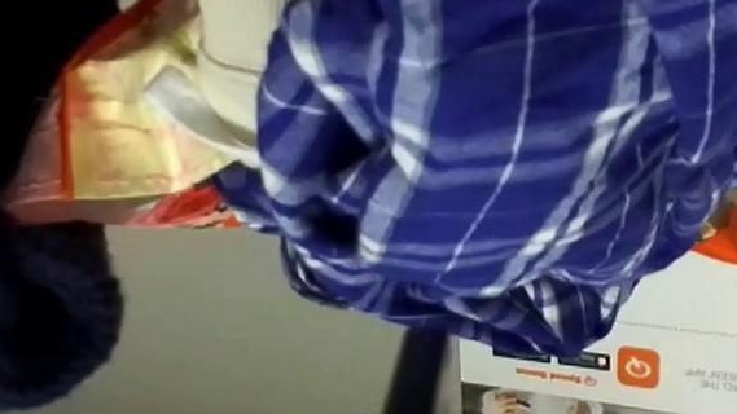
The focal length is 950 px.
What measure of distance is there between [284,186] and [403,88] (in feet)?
0.25

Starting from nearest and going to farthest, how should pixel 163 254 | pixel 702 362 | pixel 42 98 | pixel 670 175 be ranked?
pixel 670 175 < pixel 42 98 < pixel 702 362 < pixel 163 254

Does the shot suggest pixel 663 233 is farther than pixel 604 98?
Yes

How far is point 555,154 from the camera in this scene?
22.4cm

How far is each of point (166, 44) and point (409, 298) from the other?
16.4cm

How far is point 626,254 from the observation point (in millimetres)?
348

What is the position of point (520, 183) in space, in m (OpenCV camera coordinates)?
(0.038, -0.006, 0.234)

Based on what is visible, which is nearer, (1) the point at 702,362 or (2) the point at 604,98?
(2) the point at 604,98

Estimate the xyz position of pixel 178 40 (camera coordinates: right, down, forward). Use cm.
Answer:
(-5.8, -5.1, 31.2)

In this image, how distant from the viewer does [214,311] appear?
1162 mm

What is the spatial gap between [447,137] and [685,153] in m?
0.08

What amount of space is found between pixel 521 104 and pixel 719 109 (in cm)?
5.3

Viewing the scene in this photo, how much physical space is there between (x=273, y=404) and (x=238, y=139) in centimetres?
88.2

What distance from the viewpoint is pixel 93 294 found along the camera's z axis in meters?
0.37

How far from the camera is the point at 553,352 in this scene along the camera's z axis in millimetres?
499

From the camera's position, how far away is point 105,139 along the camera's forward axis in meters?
0.34

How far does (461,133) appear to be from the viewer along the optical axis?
0.21 metres

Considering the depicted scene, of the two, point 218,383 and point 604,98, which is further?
point 218,383

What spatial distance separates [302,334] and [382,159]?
885 mm

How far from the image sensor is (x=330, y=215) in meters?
0.29

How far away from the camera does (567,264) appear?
335 mm

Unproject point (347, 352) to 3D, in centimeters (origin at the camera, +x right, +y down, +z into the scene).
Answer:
(-2.2, 16.6, 108.8)

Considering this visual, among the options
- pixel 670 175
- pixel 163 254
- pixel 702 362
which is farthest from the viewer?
pixel 163 254
